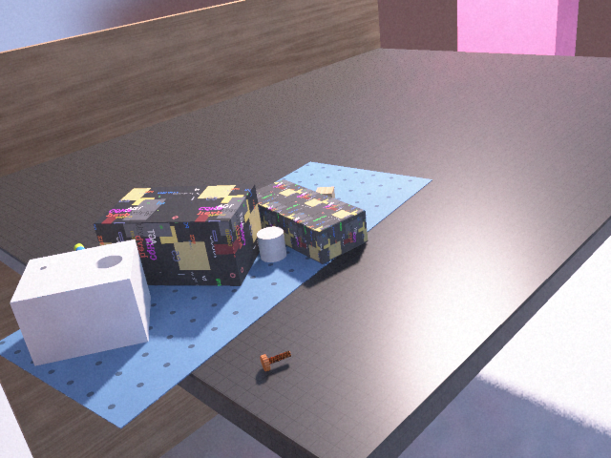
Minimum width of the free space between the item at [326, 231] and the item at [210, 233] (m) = 0.013
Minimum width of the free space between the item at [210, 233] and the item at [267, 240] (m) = 0.004
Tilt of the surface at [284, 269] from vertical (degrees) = 90
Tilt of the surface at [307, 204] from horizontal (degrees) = 0
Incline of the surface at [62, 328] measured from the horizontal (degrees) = 90
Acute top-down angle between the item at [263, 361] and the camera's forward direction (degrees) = 69
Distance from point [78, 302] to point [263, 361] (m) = 0.183
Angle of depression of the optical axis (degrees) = 26
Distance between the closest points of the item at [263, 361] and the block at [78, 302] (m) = 0.126
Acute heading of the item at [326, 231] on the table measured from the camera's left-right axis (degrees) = 52
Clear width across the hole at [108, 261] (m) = 0.027
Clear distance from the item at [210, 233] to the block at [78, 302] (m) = 0.023
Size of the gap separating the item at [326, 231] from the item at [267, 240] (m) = 0.009
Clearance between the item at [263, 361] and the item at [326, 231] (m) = 0.163
